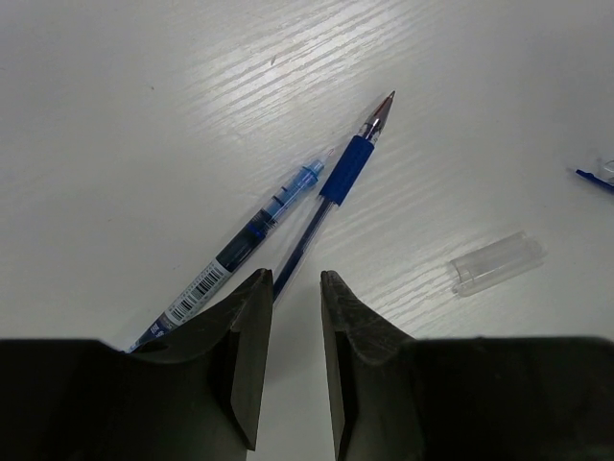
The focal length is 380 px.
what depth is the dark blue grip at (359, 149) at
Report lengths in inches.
Approx. 6.1 in.
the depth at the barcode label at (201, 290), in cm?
Approx. 15.0 cm.
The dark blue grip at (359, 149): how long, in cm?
Approx. 2.9 cm.
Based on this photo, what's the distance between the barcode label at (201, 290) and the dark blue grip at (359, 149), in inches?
Approx. 3.4 in.
